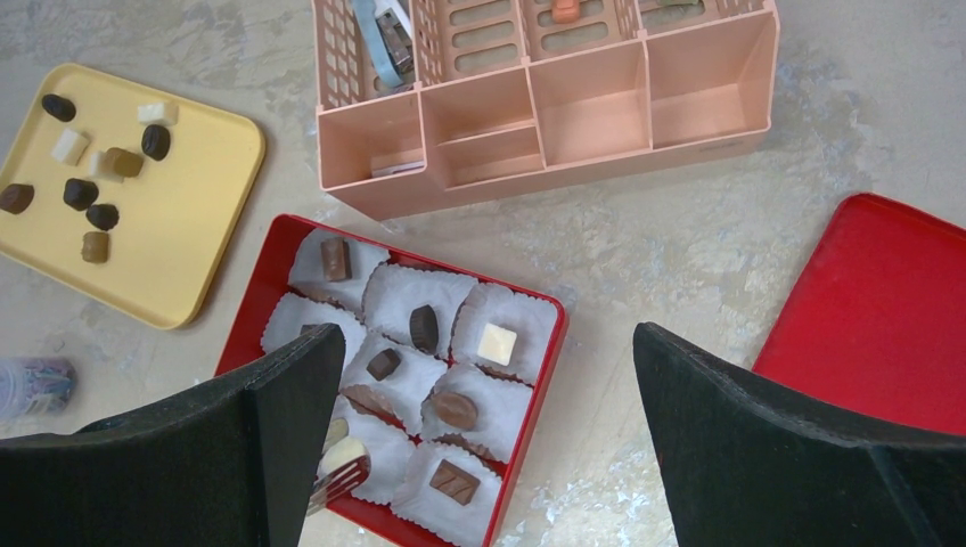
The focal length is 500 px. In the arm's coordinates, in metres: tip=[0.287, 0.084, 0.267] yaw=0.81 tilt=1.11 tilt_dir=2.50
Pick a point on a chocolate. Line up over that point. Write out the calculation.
Chocolate: at (451, 481)
Where the gripper would land: (562, 363)
Offset right in the picture ≈ -0.087 m
Offset up in the picture ≈ -0.091 m
Picture right, in the arm's axes = (cos(yaw), sin(yaw)) = (cos(0.81), sin(0.81)) = (0.689, 0.724)
Picture up, in the arm's axes = (-sin(yaw), cos(yaw)) = (-0.724, 0.689)
Move = offset right · picture right + offset up · picture up = -0.087 · (0.689, 0.724) + (-0.091) · (-0.724, 0.689) = (0.006, -0.126) m
New position = tip + move = (0.287, 0.084) + (0.006, -0.126) = (0.293, -0.042) m
Distance to move = √(0.006² + (-0.126)²) = 0.126 m
Already lined up (within 0.02 m)? 0.126 ≥ 0.02, so no
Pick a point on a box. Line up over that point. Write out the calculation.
Box: at (581, 74)
Where the gripper would land: (562, 363)
Offset right in the picture ≈ 0.026 m
Offset up in the picture ≈ 0.204 m
Picture right, in the arm's axes = (cos(yaw), sin(yaw)) = (cos(0.81), sin(0.81)) = (0.689, 0.724)
Picture up, in the arm's axes = (-sin(yaw), cos(yaw)) = (-0.724, 0.689)
Move = offset right · picture right + offset up · picture up = 0.026 · (0.689, 0.724) + 0.204 · (-0.724, 0.689) = (-0.130, 0.159) m
New position = tip + move = (0.287, 0.084) + (-0.130, 0.159) = (0.157, 0.243) m
Distance to move = √((-0.130)² + 0.159²) = 0.205 m
Already lined up (within 0.02 m)? 0.205 ≥ 0.02, so no
